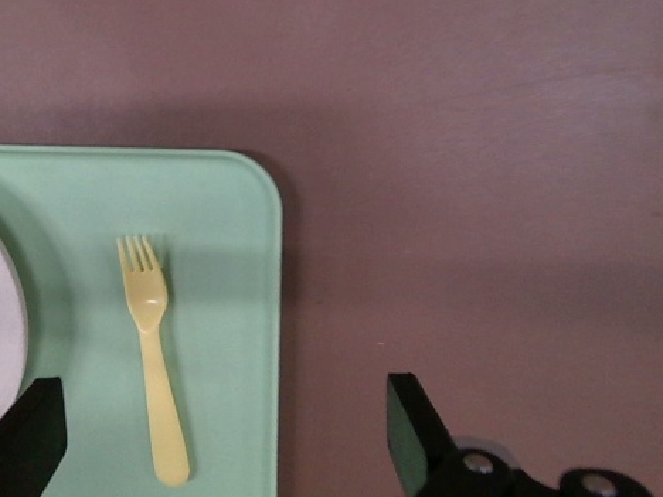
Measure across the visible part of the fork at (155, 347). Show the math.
Physical size ≈ 15.5 cm
Edge pixels: (136, 235), (178, 484)
Size in the image = √((178 - 136)² + (484 - 235)²) = 253 px
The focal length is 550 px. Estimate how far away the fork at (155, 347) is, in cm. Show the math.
Distance from the camera = focal length · physical size / size in the image = 550 · 15.5 / 253 = 33.7 cm
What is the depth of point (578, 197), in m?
0.279
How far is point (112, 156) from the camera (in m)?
0.315
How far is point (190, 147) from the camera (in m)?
0.309
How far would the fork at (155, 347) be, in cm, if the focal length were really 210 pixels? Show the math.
Distance from the camera = focal length · physical size / size in the image = 210 · 15.5 / 253 = 12.9 cm
